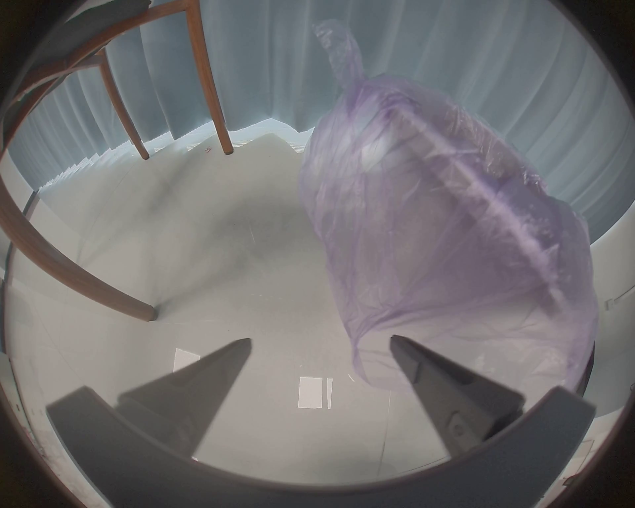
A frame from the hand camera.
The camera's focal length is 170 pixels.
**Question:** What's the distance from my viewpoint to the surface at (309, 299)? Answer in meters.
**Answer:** 0.264 m

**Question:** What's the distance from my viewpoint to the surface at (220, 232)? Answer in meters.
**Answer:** 0.296 m

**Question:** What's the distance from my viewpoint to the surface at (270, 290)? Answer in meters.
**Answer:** 0.263 m

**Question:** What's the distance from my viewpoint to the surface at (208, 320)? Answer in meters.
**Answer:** 0.231 m

